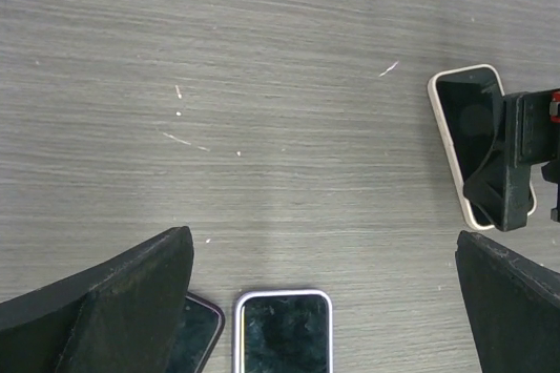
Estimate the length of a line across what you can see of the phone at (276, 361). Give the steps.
True size ≈ 7.6 cm
Edges: (233, 361), (332, 361)
Size in the image = 332 - 233 = 99 px
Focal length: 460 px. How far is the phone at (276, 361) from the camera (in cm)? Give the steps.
Distance = focal length * true size / size in the image = 460 * 7.6 / 99 = 35.3 cm
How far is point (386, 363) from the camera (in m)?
0.38
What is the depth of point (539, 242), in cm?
44.3
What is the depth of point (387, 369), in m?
0.38
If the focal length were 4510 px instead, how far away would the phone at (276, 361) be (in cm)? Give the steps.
Distance = focal length * true size / size in the image = 4510 * 7.6 / 99 = 346.2 cm
